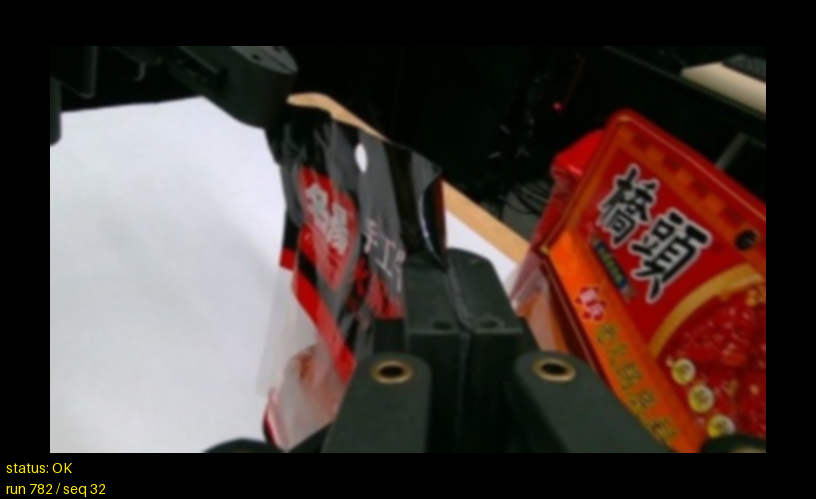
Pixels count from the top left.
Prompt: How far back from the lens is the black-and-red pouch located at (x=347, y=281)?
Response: Approx. 15.2 centimeters

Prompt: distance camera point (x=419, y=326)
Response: Approx. 8.2 centimeters

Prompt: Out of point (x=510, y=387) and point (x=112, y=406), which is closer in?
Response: Point (x=510, y=387)

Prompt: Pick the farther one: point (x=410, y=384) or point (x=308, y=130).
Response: Point (x=308, y=130)

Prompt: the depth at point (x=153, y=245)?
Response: Approx. 40.9 centimeters

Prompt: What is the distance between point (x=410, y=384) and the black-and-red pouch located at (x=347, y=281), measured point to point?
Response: Approx. 8.7 centimeters

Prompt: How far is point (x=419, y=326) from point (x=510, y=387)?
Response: Approx. 1.8 centimeters

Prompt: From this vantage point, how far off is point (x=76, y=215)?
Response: Approx. 41.4 centimeters

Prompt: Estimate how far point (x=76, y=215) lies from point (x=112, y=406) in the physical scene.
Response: Approx. 20.0 centimeters

